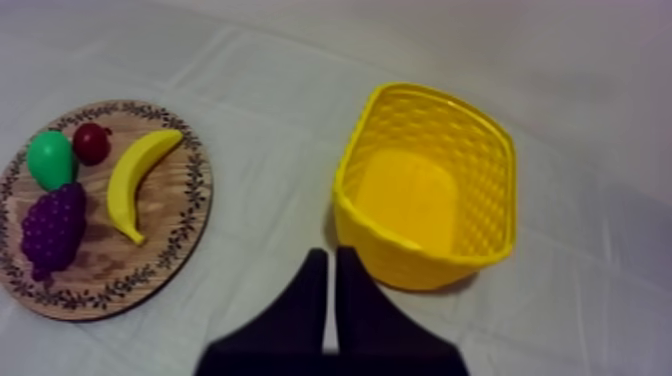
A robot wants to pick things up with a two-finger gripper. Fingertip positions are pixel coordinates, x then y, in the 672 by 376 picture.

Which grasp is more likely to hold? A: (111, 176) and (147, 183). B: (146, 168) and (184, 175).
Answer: A

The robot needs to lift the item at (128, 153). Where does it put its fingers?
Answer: [[113, 165], [154, 182]]

